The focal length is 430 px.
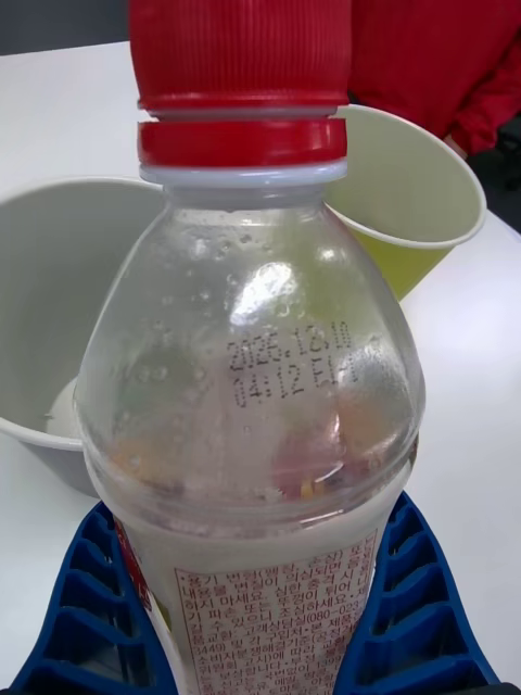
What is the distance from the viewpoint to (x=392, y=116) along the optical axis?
1.506 ft

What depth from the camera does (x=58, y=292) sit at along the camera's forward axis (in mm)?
350

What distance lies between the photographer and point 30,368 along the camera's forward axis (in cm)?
36.2

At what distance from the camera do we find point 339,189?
20.68 inches

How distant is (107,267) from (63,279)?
3.7cm

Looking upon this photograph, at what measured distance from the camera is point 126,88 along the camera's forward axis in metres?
0.75

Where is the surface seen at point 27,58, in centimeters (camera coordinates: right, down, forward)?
(-40.2, -50.6, 73.3)

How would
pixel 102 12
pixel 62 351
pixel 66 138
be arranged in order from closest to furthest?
1. pixel 62 351
2. pixel 66 138
3. pixel 102 12

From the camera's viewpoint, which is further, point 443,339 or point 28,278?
point 443,339

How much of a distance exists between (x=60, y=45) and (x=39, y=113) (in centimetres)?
29.8

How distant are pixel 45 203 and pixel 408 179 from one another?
38.7 centimetres

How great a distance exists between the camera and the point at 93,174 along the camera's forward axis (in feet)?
2.02

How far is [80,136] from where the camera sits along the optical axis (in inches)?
25.65

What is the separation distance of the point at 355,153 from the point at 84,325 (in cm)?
35.4

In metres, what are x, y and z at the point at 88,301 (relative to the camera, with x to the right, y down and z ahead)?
(-0.153, -0.043, 0.381)

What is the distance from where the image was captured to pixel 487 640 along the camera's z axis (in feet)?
1.36

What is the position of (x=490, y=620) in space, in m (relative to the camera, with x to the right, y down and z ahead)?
(0.232, 0.272, 0.425)

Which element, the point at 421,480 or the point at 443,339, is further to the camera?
the point at 443,339

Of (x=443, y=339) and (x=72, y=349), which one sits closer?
(x=72, y=349)

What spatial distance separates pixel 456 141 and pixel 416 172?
51.9 cm

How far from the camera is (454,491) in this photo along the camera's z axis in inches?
19.34

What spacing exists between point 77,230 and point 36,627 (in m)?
0.32

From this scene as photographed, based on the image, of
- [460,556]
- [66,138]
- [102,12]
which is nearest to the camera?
[460,556]
